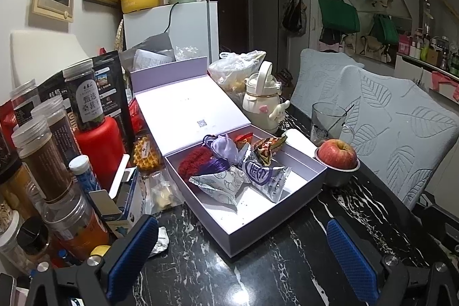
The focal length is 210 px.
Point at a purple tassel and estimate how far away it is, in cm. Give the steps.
Position in the image: (216, 164)
Endpoints: (198, 169), (228, 162)
Size in pixels = sqrt((228 - 198)**2 + (169 - 162)**2) = 31 px
True size ~ 5.3 cm
Depth = focal length * true size / size in pixels = 210 * 5.3 / 31 = 35.9 cm
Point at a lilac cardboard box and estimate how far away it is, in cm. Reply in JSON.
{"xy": [184, 107], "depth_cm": 47.4}
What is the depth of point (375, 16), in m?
1.612
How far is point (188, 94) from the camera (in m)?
0.504
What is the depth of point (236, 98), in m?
0.612
